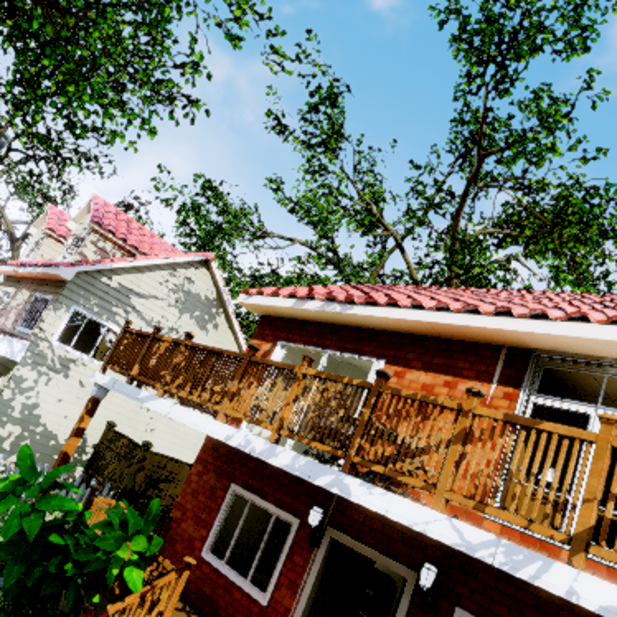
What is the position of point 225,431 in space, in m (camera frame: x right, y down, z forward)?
(-1.03, 1.52, 6.53)

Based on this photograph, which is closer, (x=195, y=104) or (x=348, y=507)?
(x=348, y=507)

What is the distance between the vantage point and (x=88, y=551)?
23.1ft

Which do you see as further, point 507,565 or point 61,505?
point 61,505

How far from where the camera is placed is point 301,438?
575 centimetres

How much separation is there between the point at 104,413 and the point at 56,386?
6.29 feet

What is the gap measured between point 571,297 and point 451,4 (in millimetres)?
7152

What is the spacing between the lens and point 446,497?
4.39 m

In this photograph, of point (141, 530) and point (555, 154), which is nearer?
point (141, 530)

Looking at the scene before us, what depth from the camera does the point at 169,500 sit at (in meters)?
16.8

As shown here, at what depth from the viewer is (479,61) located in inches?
565

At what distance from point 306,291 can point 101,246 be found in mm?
9810

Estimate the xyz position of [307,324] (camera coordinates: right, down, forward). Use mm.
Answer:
(-23, 331, 11237)

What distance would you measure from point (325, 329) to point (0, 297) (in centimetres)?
1728

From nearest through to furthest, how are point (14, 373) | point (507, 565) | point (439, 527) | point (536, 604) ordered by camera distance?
point (507, 565) → point (439, 527) → point (536, 604) → point (14, 373)

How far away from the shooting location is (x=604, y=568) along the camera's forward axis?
591 cm

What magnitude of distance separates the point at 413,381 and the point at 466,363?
94cm

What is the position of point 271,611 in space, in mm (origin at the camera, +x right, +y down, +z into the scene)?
(-595, 4823, 8445)

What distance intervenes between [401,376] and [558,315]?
279 centimetres

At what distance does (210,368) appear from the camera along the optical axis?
757 centimetres

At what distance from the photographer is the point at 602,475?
3729mm

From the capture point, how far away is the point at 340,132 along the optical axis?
65.9ft

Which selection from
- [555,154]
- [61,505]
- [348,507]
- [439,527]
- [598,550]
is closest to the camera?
[598,550]
